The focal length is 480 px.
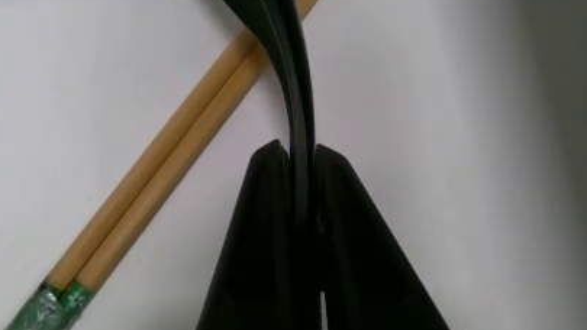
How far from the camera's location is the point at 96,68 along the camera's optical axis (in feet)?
0.52

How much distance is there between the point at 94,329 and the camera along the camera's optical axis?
0.483 feet

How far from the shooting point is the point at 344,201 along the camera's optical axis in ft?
0.32

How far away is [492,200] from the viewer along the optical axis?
177 millimetres

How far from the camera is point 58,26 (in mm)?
156

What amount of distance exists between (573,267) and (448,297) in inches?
1.99

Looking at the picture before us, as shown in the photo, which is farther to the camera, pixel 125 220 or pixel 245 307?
pixel 125 220

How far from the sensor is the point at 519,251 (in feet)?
0.58

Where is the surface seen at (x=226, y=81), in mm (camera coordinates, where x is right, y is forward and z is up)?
(-23, 162, 29)

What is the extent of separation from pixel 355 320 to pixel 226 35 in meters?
0.12

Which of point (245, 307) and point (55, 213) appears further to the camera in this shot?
point (55, 213)

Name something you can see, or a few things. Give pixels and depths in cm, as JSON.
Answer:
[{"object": "chopsticks", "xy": [168, 172], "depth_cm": 15.4}, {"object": "spoon", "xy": [268, 12], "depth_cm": 11.0}]

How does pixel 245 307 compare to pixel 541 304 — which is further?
pixel 541 304

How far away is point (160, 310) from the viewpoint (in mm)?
151

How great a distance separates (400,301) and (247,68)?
10.6 centimetres

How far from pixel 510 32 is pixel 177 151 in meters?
0.14

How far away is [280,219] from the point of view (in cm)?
9.4

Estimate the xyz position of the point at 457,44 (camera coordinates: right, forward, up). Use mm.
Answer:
(61, 182, 46)
